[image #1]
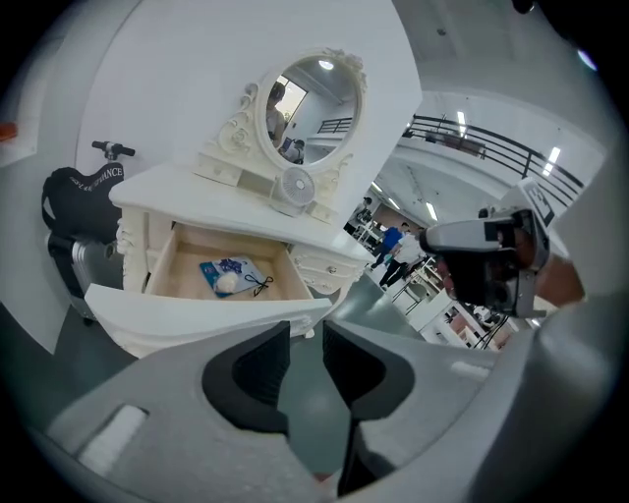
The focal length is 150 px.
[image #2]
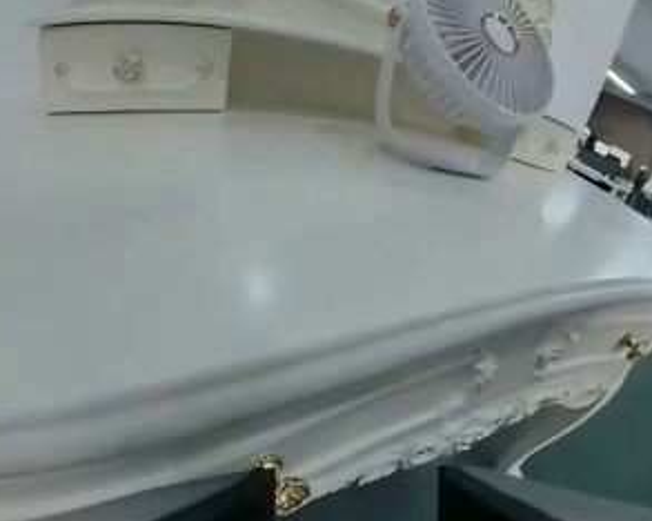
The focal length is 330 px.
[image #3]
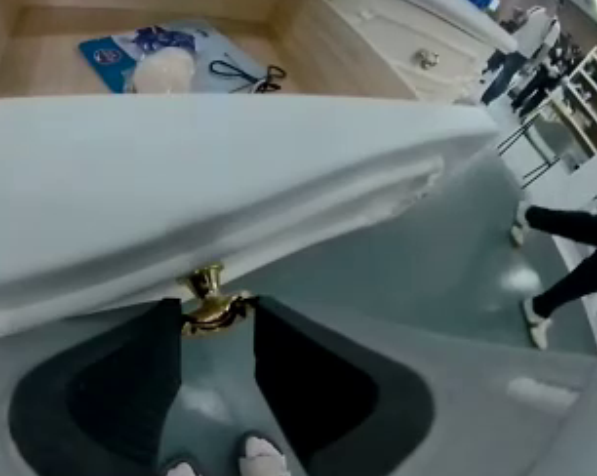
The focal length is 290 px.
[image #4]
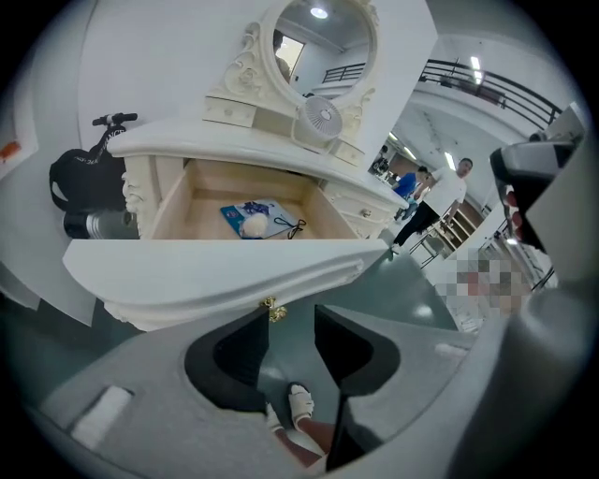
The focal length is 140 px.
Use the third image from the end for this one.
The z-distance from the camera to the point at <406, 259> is 15 centimeters.
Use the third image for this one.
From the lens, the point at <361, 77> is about 23 centimeters away.
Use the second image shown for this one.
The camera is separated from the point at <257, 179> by 20 centimeters.
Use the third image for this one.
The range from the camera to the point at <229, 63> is 23 centimeters.
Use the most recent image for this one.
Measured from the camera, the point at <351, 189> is 40 centimeters away.
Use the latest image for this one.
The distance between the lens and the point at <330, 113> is 36 centimeters.
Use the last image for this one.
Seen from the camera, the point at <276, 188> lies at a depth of 38 centimeters.
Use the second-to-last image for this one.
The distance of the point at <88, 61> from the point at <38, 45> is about 5 centimeters.
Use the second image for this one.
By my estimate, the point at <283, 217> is 16 centimeters from the camera.
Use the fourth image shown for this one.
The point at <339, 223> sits 29 centimeters from the camera.
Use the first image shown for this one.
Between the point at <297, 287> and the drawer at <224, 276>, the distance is 18 centimeters.
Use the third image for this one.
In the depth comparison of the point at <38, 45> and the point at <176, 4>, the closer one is the point at <38, 45>.
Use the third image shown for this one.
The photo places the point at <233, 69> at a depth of 23 centimeters.
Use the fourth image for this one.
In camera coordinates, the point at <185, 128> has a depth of 22 centimeters.
